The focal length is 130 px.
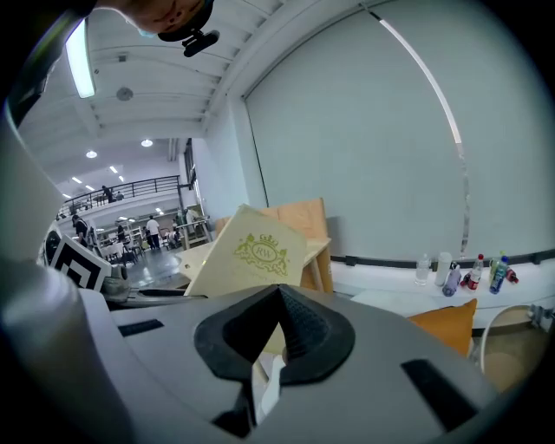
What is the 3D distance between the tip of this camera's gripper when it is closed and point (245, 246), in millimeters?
118

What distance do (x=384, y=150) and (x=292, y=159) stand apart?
0.75m

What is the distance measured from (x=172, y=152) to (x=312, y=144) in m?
6.95

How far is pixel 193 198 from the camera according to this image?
485.6cm

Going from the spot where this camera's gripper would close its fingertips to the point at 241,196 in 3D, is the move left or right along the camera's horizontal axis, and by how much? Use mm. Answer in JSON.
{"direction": "left", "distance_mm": 455}

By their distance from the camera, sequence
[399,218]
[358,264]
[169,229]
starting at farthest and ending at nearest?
1. [169,229]
2. [358,264]
3. [399,218]

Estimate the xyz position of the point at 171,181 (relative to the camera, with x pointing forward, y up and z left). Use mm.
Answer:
(5034, 1902, 5160)

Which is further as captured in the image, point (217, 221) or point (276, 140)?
point (217, 221)

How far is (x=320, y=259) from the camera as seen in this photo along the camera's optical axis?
2.812 ft

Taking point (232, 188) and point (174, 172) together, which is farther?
point (174, 172)

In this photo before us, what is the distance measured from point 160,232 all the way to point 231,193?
5.06 m

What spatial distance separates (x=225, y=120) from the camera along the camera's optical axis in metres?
1.43

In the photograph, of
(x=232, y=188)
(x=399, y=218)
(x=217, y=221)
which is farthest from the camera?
(x=217, y=221)

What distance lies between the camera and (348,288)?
31.93 inches

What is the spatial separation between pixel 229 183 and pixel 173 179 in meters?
5.77

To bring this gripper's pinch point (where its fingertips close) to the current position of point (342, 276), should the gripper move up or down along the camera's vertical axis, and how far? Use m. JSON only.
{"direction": "down", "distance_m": 0.372}

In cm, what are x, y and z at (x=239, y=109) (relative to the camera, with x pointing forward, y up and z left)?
(134.9, 144.6, 51.9)

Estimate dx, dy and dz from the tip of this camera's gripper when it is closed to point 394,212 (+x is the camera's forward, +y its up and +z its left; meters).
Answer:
(0.576, 0.115, -0.737)

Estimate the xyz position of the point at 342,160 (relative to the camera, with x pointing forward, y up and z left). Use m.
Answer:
(0.838, 0.436, -0.451)

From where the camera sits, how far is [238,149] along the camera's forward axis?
1.36 metres

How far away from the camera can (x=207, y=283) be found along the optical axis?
0.16 m

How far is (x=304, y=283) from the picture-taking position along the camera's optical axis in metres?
1.02

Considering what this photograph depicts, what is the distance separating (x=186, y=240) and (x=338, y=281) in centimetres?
238.4

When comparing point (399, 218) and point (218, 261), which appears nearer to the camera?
point (218, 261)

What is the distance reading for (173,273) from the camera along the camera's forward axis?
5.921 ft

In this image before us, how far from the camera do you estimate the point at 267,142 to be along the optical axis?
130.1cm

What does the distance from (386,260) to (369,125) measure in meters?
0.97
